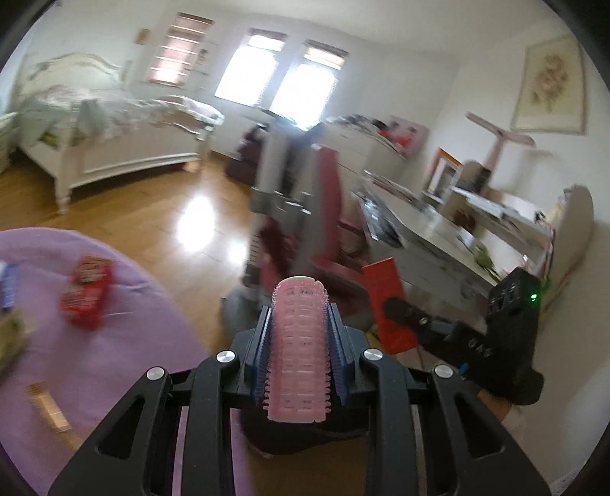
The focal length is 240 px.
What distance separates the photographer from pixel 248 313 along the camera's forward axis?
2.986ft

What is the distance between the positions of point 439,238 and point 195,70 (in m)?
4.316

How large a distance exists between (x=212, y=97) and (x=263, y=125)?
4.497 feet

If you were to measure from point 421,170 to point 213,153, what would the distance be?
2967mm

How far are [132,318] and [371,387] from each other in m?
0.259

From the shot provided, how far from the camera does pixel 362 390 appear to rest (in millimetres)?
63

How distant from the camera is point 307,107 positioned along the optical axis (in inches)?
114.16

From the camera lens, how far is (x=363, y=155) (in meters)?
2.093

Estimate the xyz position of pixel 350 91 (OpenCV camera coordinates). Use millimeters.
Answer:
(701, -2279, 2638)

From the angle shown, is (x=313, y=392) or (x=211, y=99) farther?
(x=211, y=99)

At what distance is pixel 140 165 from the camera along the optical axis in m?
1.529

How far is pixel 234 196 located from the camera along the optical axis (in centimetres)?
226.1

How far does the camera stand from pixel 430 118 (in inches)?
81.65

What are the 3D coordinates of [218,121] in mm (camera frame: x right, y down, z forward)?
(-952, -1567, 2307)

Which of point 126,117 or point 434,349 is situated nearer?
point 434,349

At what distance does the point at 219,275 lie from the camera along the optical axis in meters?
1.232

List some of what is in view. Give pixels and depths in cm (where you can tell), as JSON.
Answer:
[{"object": "red carton", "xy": [380, 284], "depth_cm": 26.6}, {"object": "thin gold wrapper", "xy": [50, 408]}, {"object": "green light", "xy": [534, 297]}, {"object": "white bed", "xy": [114, 133]}, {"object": "yellow-green bag", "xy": [10, 338]}, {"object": "purple tablecloth", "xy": [114, 343], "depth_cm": 17.6}]

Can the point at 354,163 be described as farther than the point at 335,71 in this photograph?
No
